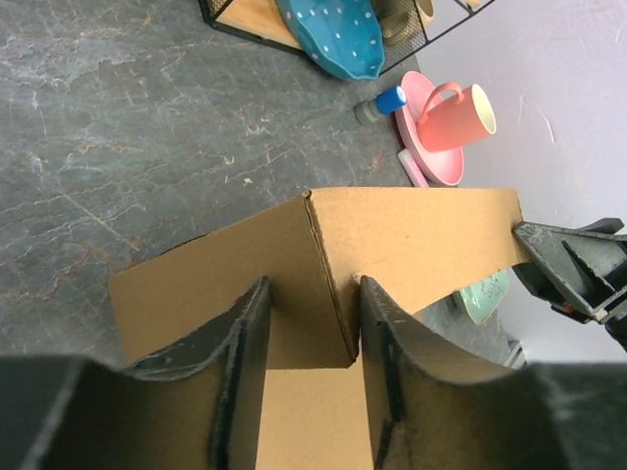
Measured from the camera, point (x=240, y=293) is one hundred sixty-one millimetres away.
Measured from the camera, point (x=333, y=222) is one hundred thirty-eight millimetres away.
Measured from the camera, point (x=389, y=125) is five hundred ninety millimetres away.
Measured from the camera, point (x=98, y=448) is thirty-eight millimetres away.
Measured from the camera, point (x=164, y=331) is two hundred nine millimetres away.
Measured from the camera, point (x=403, y=408) is seventy-two millimetres away.
Point (x=279, y=253) appears at a camera distance of one hundred forty-four millimetres.
